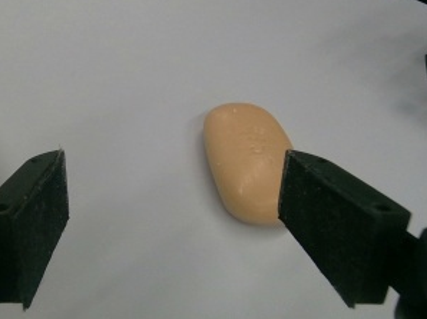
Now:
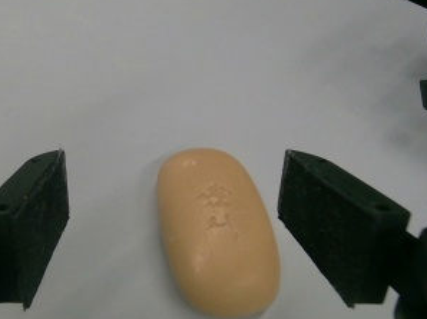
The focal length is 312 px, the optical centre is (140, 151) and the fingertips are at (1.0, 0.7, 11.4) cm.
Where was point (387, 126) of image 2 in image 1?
[395, 98]
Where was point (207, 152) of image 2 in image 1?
[242, 106]
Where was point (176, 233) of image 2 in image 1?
[223, 160]
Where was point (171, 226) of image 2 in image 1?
[218, 155]
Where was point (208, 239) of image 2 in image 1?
[249, 163]
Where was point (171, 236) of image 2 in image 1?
[218, 162]
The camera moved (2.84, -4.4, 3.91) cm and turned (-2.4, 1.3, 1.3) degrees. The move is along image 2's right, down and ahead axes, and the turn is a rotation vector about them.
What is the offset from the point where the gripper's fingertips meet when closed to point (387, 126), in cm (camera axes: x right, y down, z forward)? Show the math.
In image 1: (395, 98)
Lens distortion: small
Corrected for the turn = (395, 98) rotated by (2.4, -1.3, -1.3) degrees = (384, 80)
Parallax in y = 80 - 126 = -46 px
Pixels from centre = 80 - 151 = -71 px
Depth = (focal length · move down - pixels from centre · move ahead) / parallax = (312 · (-4.4) - (-71) · 3.91) / (-46) = (-1372.8 - (-277.61)) / (-46) = -1095.19 / (-46) = 23.8 cm
Right of the camera ≈ 19.1 cm
Down from the camera ≈ -2.0 cm
From the fingertips = (right, down, depth) - fingertips = (19.1, -2.0, 23.8) - (1.0, 0.7, 11.4) = (18.1, -2.7, 12.4) cm
Between the fingers? no
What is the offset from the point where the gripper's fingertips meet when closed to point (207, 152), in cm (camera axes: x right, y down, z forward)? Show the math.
In image 1: (242, 106)
Lens distortion: small
Corrected for the turn = (242, 106) rotated by (2.4, -1.3, -1.3) degrees = (234, 91)
Parallax in y = 91 - 152 = -61 px
Pixels from centre = 91 - 151 = -60 px
Depth = (focal length · move down - pixels from centre · move ahead) / parallax = (312 · (-4.4) - (-60) · 3.91) / (-61) = (-1372.8 - (-234.6)) / (-61) = -1138.2 / (-61) = 18.7 cm
Right of the camera = (x - centre x) · depth / focal length = (207 - 140) · 18.7 / 312 = 4.0 cm
Down from the camera = (y - centre y) · depth / focal length = (152 - 151) · 18.7 / 312 = 0.1 cm
From the fingertips = (right, down, depth) - fingertips = (4.0, 0.1, 18.7) - (1.0, 0.7, 11.4) = (3.0, -0.6, 7.3) cm
Between the fingers? no
